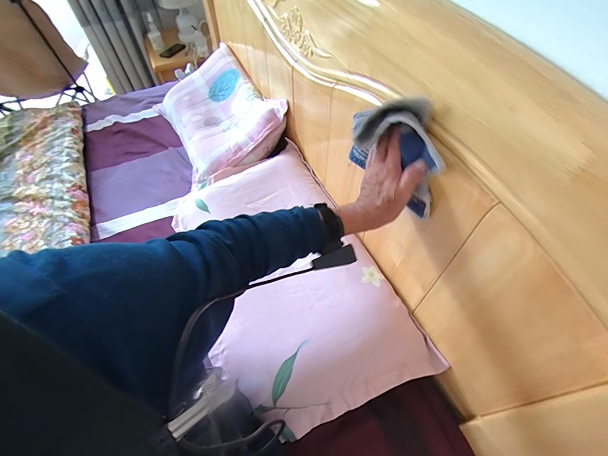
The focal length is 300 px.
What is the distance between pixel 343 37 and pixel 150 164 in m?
0.823

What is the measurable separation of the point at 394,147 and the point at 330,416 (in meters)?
0.484

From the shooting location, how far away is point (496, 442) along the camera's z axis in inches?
19.10

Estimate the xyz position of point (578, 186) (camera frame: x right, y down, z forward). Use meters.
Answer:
(0.258, -0.038, 0.282)

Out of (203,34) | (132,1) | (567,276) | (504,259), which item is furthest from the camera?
(132,1)

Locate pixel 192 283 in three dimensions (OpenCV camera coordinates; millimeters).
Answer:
(-93, 47, 251)

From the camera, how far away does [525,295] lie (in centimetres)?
36.2

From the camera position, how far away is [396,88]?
0.463 meters

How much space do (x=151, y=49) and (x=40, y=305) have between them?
2086mm

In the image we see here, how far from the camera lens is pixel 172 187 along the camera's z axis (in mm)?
1022

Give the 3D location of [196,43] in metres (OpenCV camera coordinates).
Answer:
(-0.591, -1.009, 1.645)

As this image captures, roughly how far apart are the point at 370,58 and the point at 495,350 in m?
0.497

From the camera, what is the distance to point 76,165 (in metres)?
1.004

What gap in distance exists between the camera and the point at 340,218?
0.453 m

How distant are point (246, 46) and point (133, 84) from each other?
1.403m

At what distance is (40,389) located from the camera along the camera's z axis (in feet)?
0.452

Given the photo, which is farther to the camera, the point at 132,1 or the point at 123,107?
the point at 132,1

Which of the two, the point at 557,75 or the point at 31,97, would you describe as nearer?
the point at 557,75

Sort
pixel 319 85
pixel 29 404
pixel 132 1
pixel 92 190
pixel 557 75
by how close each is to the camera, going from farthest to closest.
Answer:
pixel 132 1
pixel 92 190
pixel 319 85
pixel 557 75
pixel 29 404

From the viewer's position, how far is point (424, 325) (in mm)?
602

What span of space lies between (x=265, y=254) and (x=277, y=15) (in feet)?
2.286

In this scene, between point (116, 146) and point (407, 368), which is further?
point (116, 146)

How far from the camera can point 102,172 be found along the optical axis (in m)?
1.087
